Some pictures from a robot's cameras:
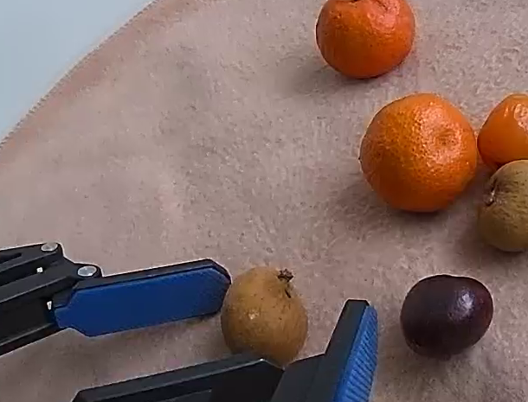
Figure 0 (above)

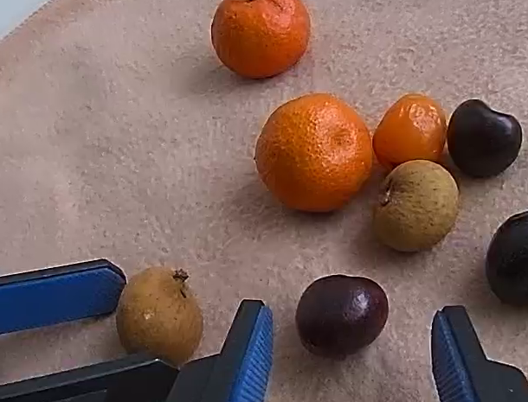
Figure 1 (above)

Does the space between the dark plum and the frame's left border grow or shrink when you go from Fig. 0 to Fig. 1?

shrink

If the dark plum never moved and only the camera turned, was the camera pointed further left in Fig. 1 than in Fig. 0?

no

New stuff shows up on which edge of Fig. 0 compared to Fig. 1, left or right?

left

